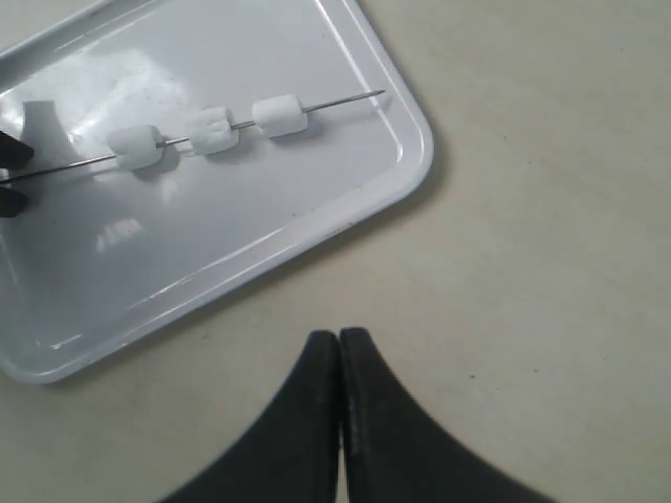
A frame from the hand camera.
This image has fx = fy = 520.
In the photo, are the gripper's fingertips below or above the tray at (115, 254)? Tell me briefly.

In the photo, the gripper's fingertips are below the tray at (115, 254).

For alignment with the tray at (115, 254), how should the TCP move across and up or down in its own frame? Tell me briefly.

You'd move 12.7 centimeters left and 4.7 centimeters down.

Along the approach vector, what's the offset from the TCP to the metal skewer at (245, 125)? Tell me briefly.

It's 20.2 centimeters.

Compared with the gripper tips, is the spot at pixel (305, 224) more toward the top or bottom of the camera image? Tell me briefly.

The spot at pixel (305, 224) is nearer the top of the camera image than the gripper tips.

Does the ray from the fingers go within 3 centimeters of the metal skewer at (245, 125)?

No.

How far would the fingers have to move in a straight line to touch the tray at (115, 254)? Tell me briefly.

Distance is 22.6 centimeters.

